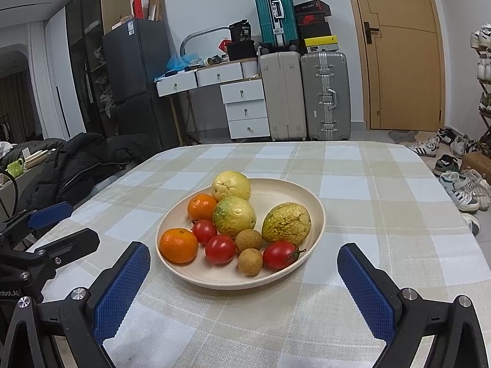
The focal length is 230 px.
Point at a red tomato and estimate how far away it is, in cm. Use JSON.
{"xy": [219, 249], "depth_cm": 21.5}
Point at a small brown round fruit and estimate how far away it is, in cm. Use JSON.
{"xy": [250, 258], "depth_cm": 20.0}
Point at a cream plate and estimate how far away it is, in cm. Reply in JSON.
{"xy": [269, 192], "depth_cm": 32.9}
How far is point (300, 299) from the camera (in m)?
0.18
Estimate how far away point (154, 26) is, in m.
1.80
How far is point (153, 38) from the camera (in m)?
1.83
